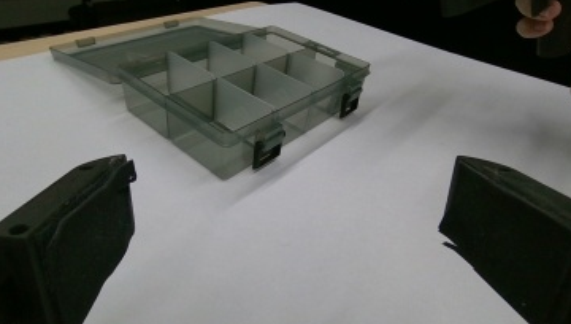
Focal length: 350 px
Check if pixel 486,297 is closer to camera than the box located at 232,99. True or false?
True
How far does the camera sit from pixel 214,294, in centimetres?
Roughly 17.4cm.
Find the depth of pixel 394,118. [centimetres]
35.5cm, roughly.
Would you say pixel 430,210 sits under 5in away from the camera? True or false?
False
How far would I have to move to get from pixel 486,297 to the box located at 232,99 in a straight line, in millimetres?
About 212mm, straight-line.
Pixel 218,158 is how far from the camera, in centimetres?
Roughly 23.7cm.
